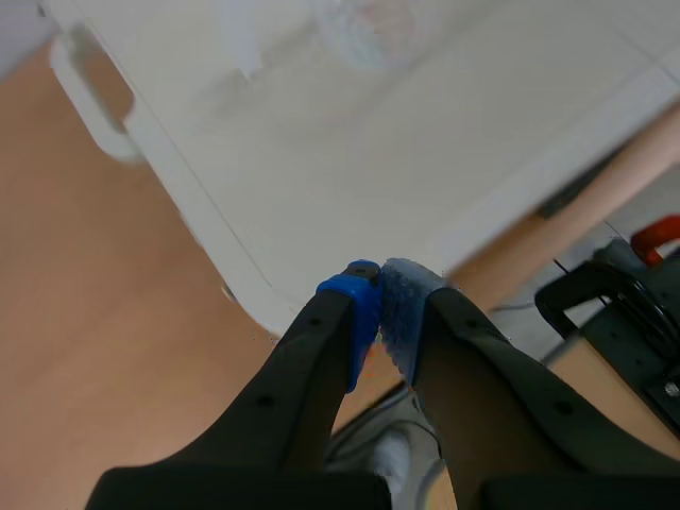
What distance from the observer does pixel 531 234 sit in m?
0.45

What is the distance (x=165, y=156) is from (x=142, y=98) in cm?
5.3

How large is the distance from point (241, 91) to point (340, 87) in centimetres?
6.6

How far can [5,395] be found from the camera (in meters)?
0.51

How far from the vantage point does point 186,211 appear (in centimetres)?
25.2

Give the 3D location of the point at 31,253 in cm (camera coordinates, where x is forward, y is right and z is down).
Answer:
(55.3, -41.8, -1.3)

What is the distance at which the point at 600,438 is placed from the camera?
60 millimetres

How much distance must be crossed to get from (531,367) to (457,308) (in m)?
0.03

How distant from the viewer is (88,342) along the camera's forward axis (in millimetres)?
511

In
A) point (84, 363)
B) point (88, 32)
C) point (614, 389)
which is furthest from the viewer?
point (84, 363)

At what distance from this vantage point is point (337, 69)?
26.3 cm

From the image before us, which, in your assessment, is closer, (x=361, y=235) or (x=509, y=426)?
(x=509, y=426)

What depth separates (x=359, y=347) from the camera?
115 millimetres

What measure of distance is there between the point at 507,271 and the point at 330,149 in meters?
0.27

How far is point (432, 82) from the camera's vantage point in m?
0.25

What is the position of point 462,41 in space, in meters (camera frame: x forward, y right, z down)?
(0.252, 0.072, -0.135)

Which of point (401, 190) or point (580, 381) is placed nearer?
point (401, 190)

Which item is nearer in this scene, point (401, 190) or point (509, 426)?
point (509, 426)

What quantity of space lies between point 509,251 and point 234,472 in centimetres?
44.4

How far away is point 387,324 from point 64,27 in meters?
0.35

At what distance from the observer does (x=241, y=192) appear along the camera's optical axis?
0.832 feet

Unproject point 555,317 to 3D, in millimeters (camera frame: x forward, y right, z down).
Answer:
(519, 264, 67)

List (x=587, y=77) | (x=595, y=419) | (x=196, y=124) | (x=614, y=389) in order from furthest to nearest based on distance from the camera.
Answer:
(x=614, y=389)
(x=196, y=124)
(x=587, y=77)
(x=595, y=419)
